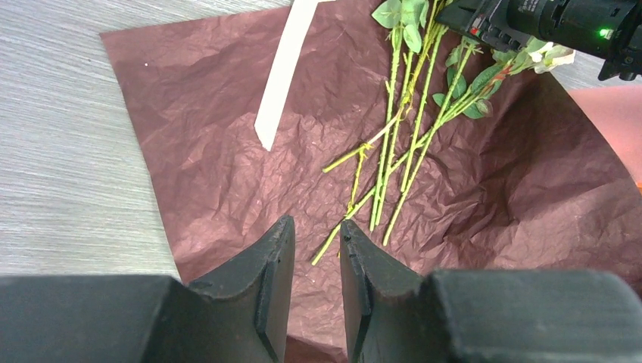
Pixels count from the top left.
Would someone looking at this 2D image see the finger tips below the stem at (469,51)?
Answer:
Yes
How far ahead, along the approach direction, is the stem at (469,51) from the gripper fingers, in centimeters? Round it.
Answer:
About 30 cm
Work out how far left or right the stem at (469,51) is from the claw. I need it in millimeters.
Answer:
Right 187 mm
